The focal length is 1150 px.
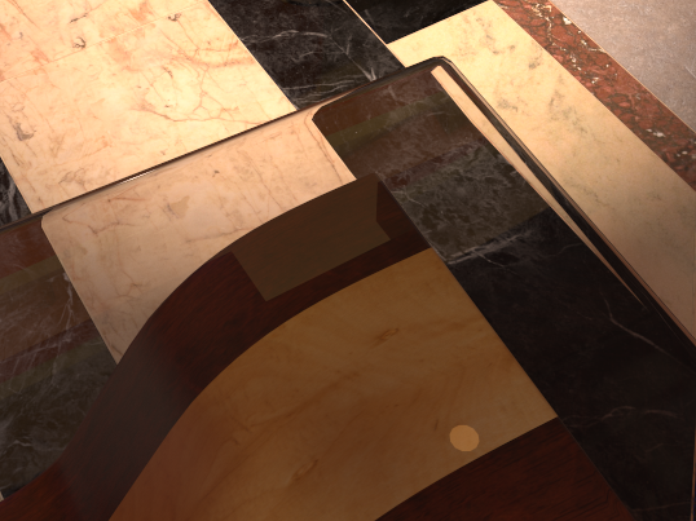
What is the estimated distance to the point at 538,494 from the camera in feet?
3.68

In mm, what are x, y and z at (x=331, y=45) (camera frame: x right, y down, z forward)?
(-29, -403, 2136)

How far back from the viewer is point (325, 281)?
1245 millimetres

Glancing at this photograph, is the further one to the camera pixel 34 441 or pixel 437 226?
pixel 437 226

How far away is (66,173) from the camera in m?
1.93

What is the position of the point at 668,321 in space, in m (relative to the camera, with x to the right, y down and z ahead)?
(0.33, 0.06, 1.24)

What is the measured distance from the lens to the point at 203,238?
1269mm

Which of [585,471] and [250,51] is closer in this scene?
[585,471]

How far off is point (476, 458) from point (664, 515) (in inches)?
6.8

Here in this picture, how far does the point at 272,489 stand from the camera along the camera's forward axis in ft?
3.64

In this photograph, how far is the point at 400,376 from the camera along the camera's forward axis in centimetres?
118

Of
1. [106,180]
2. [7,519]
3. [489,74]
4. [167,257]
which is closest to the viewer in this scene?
[7,519]

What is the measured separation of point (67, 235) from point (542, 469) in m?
0.56

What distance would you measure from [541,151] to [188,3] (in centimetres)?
74

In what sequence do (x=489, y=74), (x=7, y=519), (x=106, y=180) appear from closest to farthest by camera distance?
(x=7, y=519) → (x=106, y=180) → (x=489, y=74)

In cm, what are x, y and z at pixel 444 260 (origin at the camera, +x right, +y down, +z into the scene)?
(10, 0, 127)

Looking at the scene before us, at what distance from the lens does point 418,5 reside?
86.9 inches

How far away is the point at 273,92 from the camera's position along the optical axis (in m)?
2.06

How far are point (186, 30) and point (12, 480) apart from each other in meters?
1.23

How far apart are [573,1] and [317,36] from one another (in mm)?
504

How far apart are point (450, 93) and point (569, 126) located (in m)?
0.69

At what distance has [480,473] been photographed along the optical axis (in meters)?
1.13

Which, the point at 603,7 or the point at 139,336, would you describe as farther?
the point at 603,7
